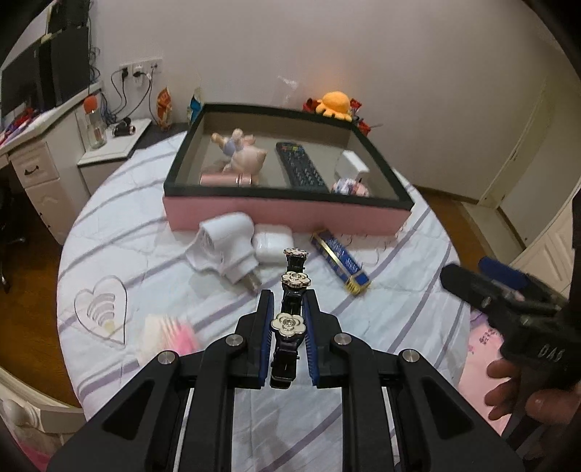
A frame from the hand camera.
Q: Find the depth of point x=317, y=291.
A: Depth: 21.0 centimetres.
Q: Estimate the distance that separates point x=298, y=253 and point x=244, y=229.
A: The distance is about 6.9 centimetres.
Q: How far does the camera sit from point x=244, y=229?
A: 18.8 centimetres, roughly.
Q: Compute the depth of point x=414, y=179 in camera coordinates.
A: Its depth is about 170.0 centimetres.
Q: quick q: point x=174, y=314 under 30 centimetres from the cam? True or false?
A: True
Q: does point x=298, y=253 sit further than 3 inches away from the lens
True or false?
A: True
